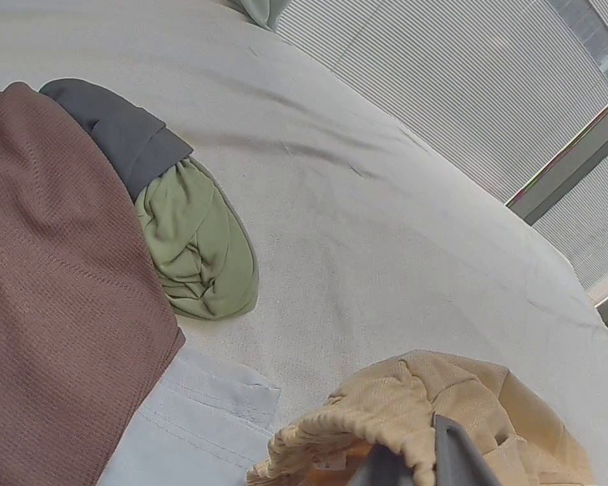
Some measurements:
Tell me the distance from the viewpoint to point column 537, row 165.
~1.218 metres.
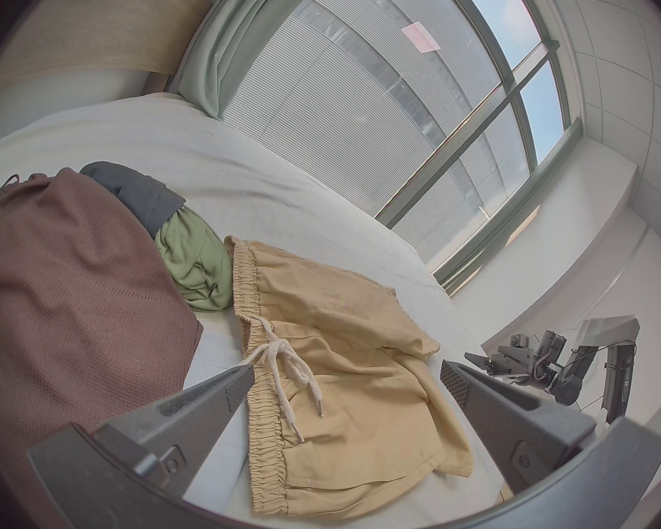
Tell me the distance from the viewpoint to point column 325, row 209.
~0.766 metres.
